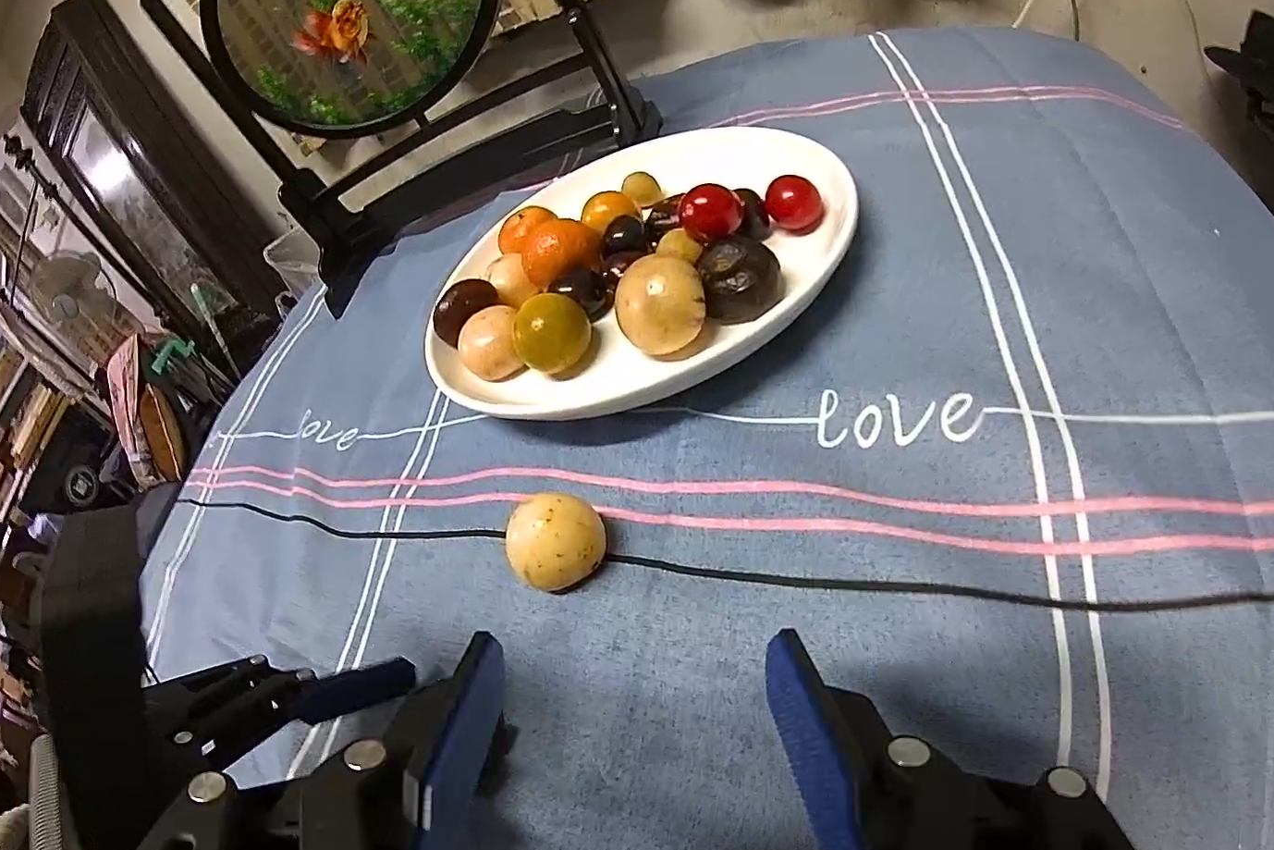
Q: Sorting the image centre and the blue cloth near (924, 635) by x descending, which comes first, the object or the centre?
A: the object
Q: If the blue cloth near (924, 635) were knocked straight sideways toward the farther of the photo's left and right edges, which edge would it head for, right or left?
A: left
